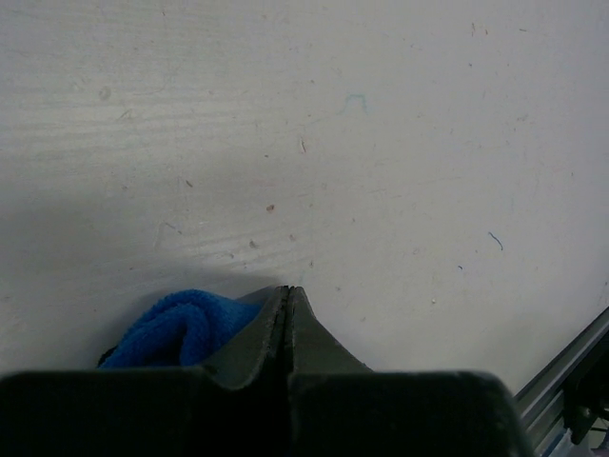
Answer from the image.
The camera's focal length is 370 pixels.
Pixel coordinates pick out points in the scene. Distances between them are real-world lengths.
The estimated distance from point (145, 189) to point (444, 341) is 7.5 in.
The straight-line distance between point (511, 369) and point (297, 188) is 9.7 in.
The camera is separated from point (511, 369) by 11.3 in.
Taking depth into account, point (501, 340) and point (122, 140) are 10.9 in apart.
